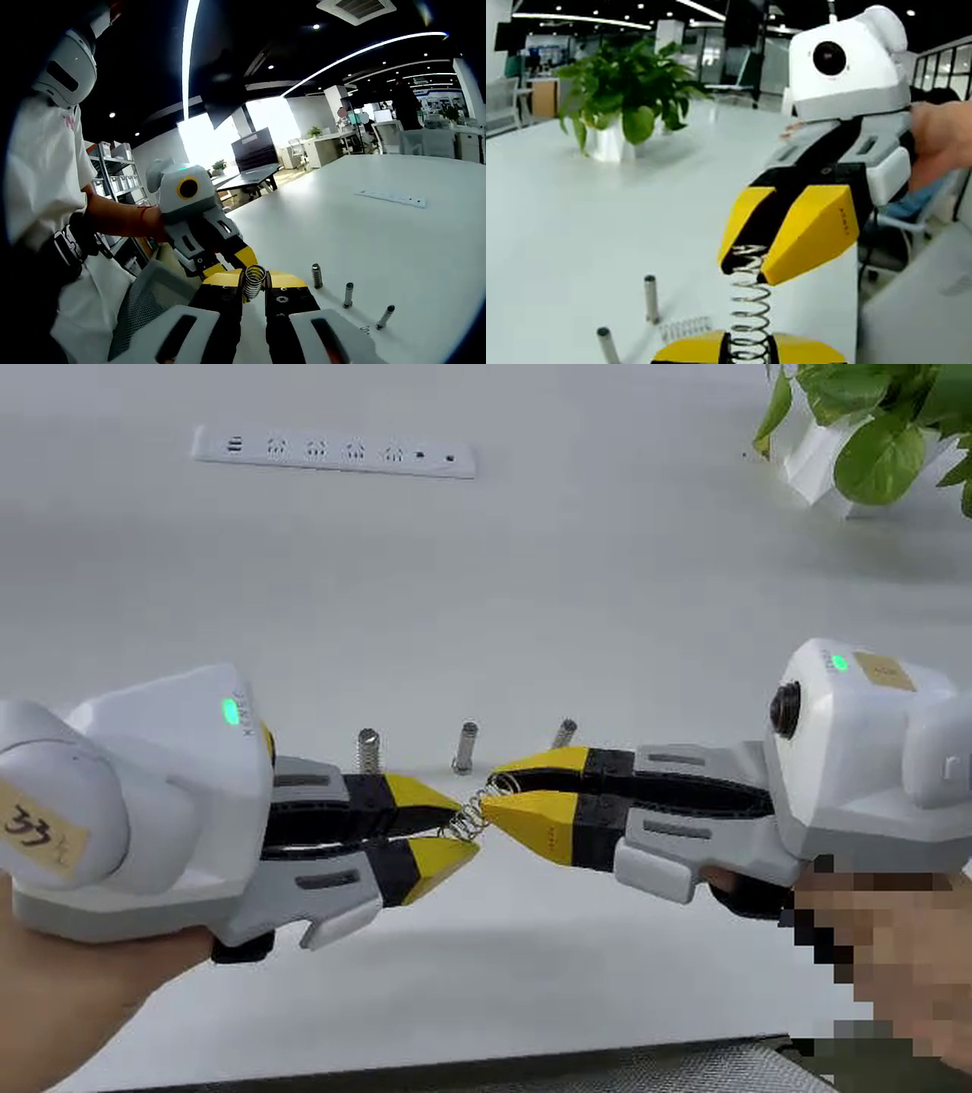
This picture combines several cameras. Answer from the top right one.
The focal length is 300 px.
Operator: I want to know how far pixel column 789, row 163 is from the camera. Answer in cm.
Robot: Pixel column 789, row 163 sits about 16.1 centimeters away.
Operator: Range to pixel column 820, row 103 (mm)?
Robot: Close to 183 millimeters.
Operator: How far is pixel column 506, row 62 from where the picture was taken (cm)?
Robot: Around 279.9 centimeters.
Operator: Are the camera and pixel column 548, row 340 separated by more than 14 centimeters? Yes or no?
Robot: yes
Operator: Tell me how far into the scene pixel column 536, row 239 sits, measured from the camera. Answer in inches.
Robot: 14.7 inches from the camera.
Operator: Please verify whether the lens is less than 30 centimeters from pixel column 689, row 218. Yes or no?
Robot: no
